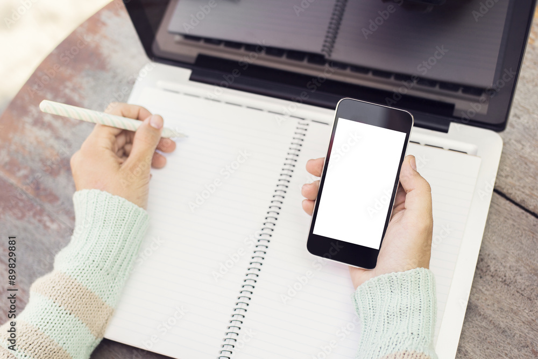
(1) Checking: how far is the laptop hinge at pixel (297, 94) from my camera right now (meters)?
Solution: 0.420 m
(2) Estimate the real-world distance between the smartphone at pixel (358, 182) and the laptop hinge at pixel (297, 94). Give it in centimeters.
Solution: 10.3 cm
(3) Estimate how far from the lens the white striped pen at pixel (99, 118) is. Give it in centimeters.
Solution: 39.5 cm
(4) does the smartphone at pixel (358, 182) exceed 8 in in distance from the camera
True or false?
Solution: true
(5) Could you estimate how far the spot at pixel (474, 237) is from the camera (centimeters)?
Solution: 38.0 cm
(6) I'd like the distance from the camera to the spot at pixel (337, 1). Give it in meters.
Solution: 0.363 m
